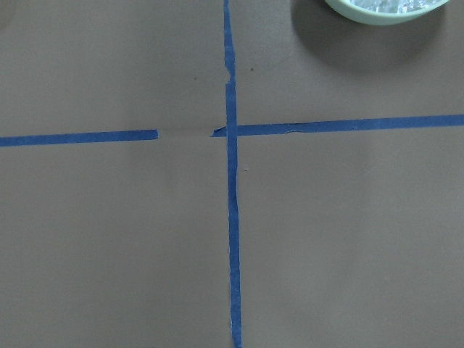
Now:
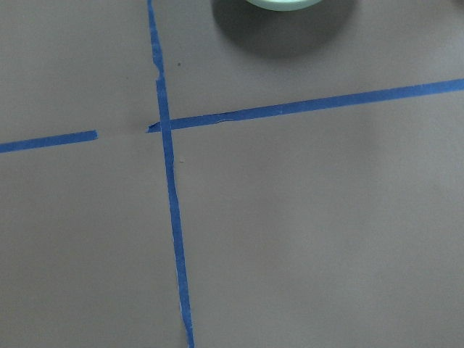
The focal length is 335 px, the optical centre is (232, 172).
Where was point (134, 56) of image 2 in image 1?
[205, 57]
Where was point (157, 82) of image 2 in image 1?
[227, 85]
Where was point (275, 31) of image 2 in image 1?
[356, 44]
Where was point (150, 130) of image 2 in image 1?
[215, 134]
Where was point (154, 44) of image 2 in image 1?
[227, 46]
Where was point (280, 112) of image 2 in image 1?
[355, 127]
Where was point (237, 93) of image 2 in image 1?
[310, 104]
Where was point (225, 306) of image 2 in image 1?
[278, 326]
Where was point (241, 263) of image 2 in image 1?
[300, 282]
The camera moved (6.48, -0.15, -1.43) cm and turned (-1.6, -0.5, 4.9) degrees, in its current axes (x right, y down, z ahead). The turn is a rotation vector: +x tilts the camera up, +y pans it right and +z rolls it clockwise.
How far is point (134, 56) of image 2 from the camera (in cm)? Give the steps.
In image 1: (205, 57)
Lens distortion: small
Corrected for the turn = (205, 57) rotated by (1.6, 0.5, -4.9) degrees = (197, 49)
Parallax in x = 197 - 134 = 63 px
Pixels from centre = 197 - 232 = -35 px
Depth = (focal length · move right - pixels from centre · move ahead) / parallax = (335 · 6.48 - (-35) · (-1.43)) / 63 = (2170.8 - 50.05) / 63 = 2120.75 / 63 = 33.7 cm
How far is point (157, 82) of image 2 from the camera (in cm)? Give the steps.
In image 1: (227, 85)
Lens distortion: small
Corrected for the turn = (227, 85) rotated by (1.6, 0.5, -4.9) degrees = (222, 76)
Parallax in x = 222 - 157 = 65 px
Pixels from centre = 222 - 232 = -10 px
Depth = (focal length · move right - pixels from centre · move ahead) / parallax = (335 · 6.48 - (-10) · (-1.43)) / 65 = (2170.8 - 14.3) / 65 = 2156.5 / 65 = 33.2 cm
